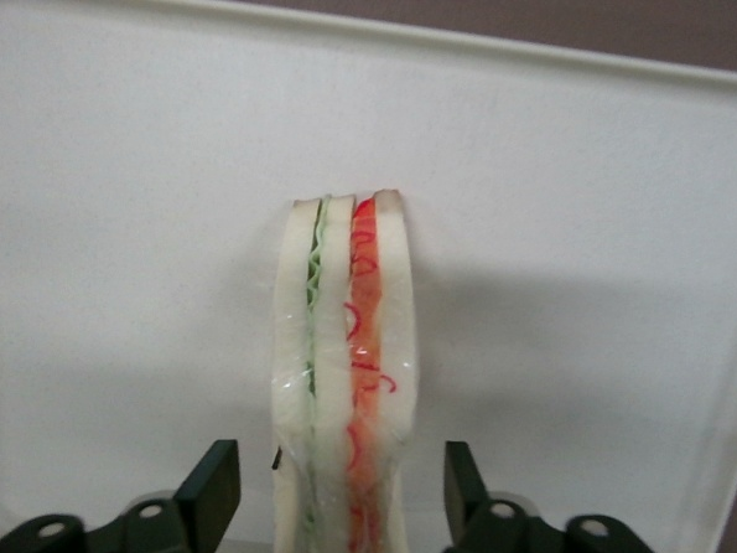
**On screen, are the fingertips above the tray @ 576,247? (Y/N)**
N

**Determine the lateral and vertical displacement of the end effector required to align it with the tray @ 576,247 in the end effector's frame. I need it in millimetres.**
right 100 mm / up 68 mm

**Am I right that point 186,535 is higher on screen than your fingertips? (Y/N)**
N

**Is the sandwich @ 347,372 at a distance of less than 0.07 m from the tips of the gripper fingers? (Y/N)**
Y

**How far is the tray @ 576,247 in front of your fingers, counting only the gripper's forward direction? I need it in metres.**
about 0.060 m

